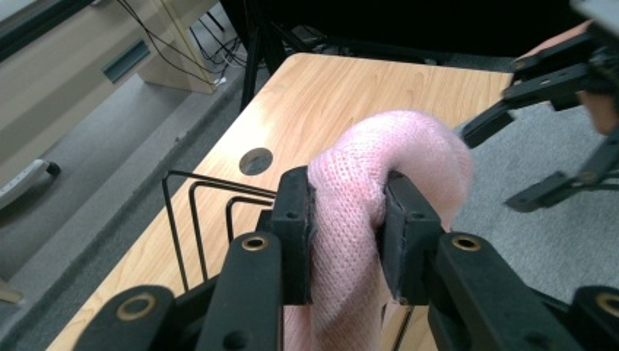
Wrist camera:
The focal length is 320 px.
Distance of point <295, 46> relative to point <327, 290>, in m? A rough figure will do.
1.43 m
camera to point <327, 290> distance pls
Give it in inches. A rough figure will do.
3 in
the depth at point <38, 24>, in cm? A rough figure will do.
73 cm
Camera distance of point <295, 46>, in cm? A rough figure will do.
138 cm
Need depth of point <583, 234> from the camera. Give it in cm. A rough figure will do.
29 cm
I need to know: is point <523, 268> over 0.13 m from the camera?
yes
